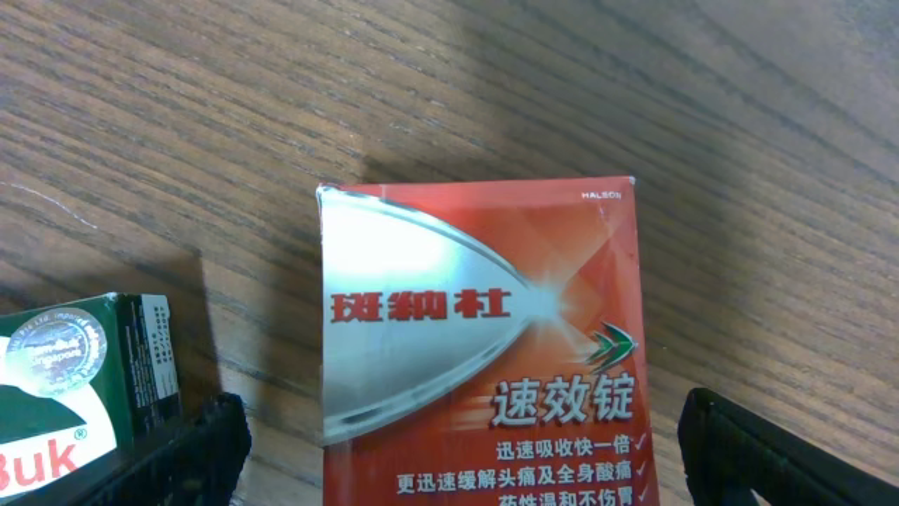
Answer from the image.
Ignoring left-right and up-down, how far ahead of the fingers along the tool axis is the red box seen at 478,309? 0.009 meters
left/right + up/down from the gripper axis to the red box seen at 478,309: right 0.006 meters; up 0.020 meters
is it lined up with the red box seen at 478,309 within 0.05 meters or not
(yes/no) yes
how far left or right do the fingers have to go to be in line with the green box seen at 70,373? left 0.076 meters
